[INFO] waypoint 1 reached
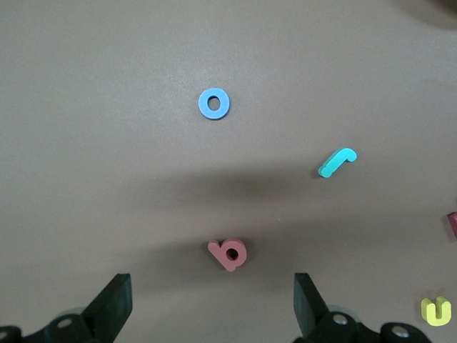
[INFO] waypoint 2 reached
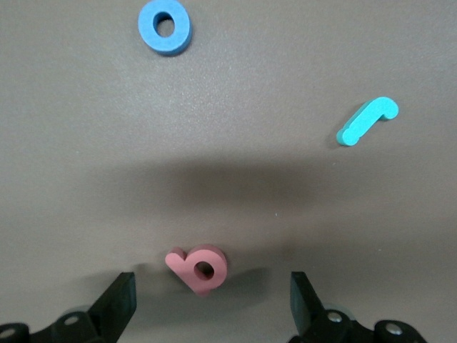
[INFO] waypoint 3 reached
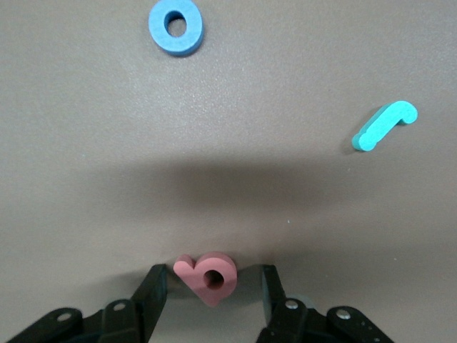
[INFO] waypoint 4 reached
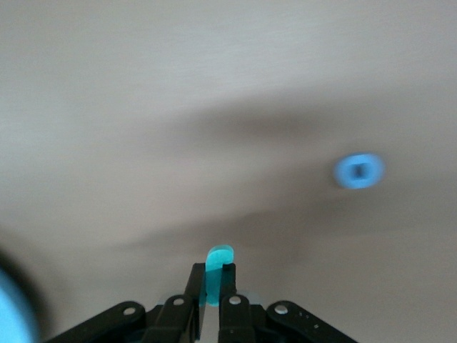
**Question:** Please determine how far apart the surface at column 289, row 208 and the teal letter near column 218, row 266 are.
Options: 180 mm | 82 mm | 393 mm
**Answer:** 82 mm

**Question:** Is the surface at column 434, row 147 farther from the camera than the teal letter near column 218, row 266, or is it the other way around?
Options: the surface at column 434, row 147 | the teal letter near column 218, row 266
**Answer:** the surface at column 434, row 147

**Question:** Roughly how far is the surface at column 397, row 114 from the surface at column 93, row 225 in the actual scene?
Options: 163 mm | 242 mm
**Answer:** 242 mm

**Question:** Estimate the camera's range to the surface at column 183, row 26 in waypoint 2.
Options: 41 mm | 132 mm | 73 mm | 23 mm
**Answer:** 132 mm

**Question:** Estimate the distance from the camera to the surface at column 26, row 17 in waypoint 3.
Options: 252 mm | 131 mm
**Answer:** 131 mm

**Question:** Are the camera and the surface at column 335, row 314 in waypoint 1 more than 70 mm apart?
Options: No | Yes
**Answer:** Yes

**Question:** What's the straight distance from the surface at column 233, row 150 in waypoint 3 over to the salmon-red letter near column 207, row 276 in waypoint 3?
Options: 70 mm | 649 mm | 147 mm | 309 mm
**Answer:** 70 mm

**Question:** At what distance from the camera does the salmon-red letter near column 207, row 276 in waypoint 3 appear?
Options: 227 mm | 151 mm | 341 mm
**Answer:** 151 mm

